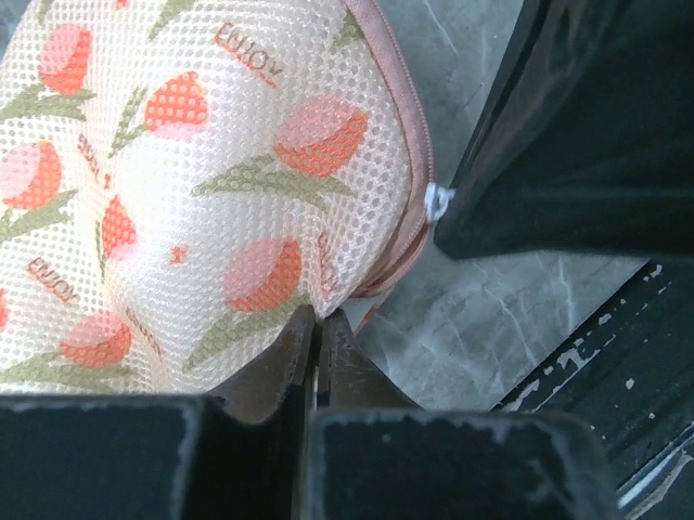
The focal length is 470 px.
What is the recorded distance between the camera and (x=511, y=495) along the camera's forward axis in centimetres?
3.0

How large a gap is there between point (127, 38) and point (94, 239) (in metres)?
0.068

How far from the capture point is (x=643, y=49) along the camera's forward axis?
0.070 meters

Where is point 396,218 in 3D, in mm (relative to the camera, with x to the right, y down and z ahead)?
(14, -12, 130)

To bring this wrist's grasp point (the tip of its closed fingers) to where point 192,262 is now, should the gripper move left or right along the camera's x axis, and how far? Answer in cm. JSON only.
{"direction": "left", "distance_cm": 3.9}

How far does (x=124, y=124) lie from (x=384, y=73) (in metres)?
0.081

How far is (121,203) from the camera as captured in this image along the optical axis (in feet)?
0.477

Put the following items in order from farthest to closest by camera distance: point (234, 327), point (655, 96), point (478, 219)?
point (234, 327) → point (478, 219) → point (655, 96)

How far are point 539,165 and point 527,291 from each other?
11.5cm

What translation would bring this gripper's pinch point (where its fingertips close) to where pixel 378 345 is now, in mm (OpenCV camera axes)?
(22, 19, 57)

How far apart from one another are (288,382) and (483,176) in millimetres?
60

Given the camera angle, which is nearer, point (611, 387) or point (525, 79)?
point (525, 79)

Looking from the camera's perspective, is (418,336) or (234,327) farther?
(418,336)

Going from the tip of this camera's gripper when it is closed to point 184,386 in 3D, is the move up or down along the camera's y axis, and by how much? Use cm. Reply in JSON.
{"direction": "down", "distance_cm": 2.2}

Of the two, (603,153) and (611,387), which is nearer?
(603,153)

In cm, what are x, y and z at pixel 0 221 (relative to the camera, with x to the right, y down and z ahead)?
(-13.3, -1.5, 17.6)

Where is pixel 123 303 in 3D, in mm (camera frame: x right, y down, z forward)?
(-75, 15, 155)

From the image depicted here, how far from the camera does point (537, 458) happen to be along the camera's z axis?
0.104 ft

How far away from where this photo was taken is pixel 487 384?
0.204 m

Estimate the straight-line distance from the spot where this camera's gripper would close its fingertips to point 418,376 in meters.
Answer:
0.076

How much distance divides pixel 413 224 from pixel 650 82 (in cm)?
6.7

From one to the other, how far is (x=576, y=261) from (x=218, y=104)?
6.15 inches

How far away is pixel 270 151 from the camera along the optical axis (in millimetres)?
133

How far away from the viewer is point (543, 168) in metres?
0.098

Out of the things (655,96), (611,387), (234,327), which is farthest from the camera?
(611,387)

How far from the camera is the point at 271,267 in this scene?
14.2 cm

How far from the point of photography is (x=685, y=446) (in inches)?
7.72
